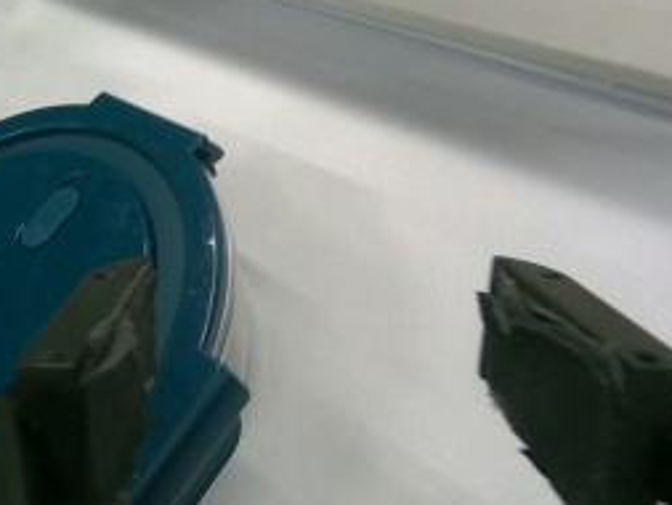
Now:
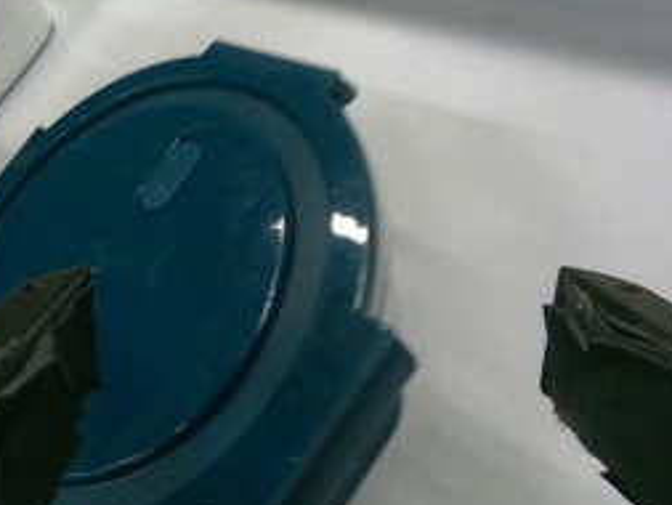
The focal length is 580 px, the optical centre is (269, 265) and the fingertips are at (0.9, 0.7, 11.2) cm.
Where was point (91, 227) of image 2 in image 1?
out of view
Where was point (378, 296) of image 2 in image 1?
[219, 338]
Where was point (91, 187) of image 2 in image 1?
out of view
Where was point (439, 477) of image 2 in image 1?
[281, 489]
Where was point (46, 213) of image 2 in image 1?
out of view
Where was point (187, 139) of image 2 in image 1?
[67, 183]
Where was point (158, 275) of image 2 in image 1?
[30, 309]
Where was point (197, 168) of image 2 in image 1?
[75, 212]
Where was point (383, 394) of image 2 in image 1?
[217, 423]
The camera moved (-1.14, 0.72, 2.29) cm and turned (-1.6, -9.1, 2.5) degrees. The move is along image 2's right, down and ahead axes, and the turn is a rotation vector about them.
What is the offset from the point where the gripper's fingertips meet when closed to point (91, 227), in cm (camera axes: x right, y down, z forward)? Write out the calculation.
Match in image 1: out of view, so can't triangulate
Estimated depth ~ 16.1 cm
Right of the camera = (x - centre x) * depth / focal length = (91 - 269) * 16.1 / 580 = -4.9 cm
Down from the camera = (y - centre y) * depth / focal length = (227 - 265) * 16.1 / 580 = -1.1 cm
Offset = (right, down, depth) - fingertips = (-4.9, -1.1, 16.1) - (0.9, 0.7, 11.2) = (-5.8, -1.8, 4.9) cm
If I closed now, would that point be between the fingertips? no
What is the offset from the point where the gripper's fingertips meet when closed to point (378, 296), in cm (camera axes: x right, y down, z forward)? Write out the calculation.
Match in image 1: (219, 338)
Lens distortion: small
With the camera's turn undone = (219, 338) rotated by (1.6, 9.1, -2.5) degrees = (314, 322)
Parallax in x = 314 - 378 = -64 px
Pixels from centre = 314 - 269 = 45 px
Depth = (focal length * move right - pixels from centre * move ahead) / parallax = (580 * (-1.14) - 45 * 2.29) / (-64) = (-661.2 - 103.05) / (-64) = -764.25 / (-64) = 11.9 cm
Right of the camera = (x - centre x) * depth / focal length = (378 - 269) * 11.9 / 580 = 2.2 cm
Down from the camera = (y - centre y) * depth / focal length = (296 - 265) * 11.9 / 580 = 0.6 cm
Offset = (right, down, depth) - fingertips = (2.2, 0.6, 11.9) - (0.9, 0.7, 11.2) = (1.3, -0.1, 0.7) cm
If I closed now, would that point be between the fingertips? maybe
